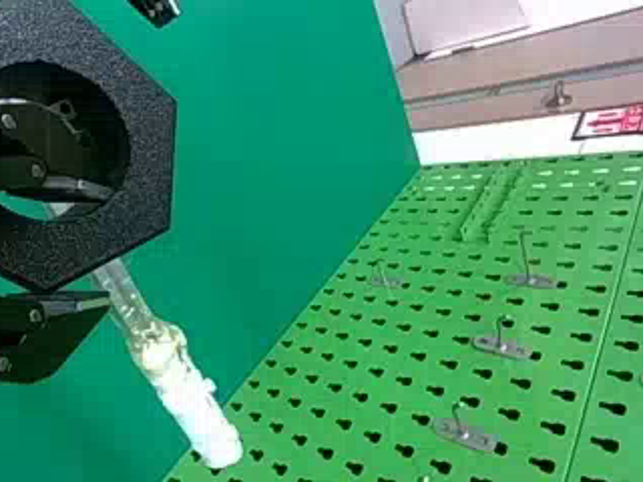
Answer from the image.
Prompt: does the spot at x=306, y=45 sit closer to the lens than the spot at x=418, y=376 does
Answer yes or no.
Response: No.

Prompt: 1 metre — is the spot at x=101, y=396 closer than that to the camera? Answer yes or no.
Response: Yes.

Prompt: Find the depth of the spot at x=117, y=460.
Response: 0.608 metres.

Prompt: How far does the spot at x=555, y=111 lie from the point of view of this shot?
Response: 1.459 metres.

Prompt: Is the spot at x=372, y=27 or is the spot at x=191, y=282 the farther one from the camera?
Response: The spot at x=372, y=27.

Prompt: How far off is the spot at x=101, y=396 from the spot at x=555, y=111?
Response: 1.516 metres.

